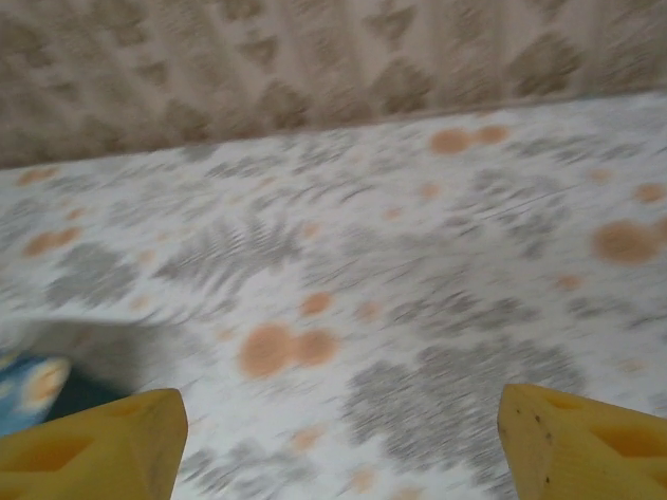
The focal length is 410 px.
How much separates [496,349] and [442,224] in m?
0.118

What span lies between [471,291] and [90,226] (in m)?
0.447

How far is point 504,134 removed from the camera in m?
0.397

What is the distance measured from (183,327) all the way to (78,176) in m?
0.357

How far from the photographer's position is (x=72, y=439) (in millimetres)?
71

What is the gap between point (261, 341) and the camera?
13.28 inches

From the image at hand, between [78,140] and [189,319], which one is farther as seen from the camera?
[78,140]

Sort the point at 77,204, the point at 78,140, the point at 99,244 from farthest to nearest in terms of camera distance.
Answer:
the point at 78,140 → the point at 77,204 → the point at 99,244

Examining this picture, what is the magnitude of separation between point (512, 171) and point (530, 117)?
0.076m

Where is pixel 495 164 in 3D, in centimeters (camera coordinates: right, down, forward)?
(15.0, -7.9, 37.9)

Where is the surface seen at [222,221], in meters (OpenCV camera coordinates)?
(-0.117, -0.030, 0.438)

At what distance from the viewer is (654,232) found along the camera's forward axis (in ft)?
0.977

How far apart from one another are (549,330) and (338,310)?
6.04 inches

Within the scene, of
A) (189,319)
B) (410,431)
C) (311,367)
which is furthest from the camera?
(189,319)

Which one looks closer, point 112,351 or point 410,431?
point 410,431

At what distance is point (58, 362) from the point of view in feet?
0.931

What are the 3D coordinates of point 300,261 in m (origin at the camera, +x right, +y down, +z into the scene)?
(-0.030, 0.011, 0.376)

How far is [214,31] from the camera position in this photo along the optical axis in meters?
0.428

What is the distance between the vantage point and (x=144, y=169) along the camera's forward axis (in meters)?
0.542

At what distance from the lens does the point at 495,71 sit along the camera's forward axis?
41.5cm

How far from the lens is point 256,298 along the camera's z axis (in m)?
0.365

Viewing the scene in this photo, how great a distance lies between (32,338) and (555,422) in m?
0.489

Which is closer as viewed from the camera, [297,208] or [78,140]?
[297,208]
